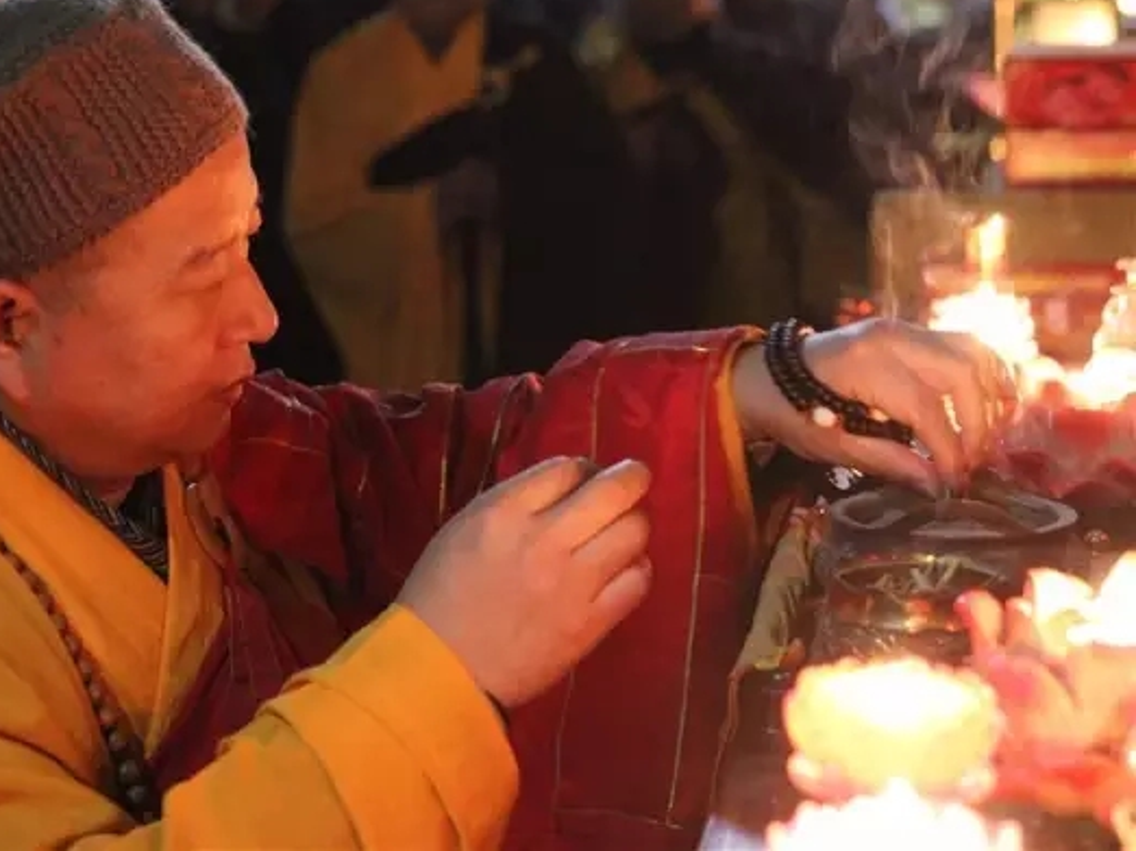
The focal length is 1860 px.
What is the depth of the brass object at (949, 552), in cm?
141.7
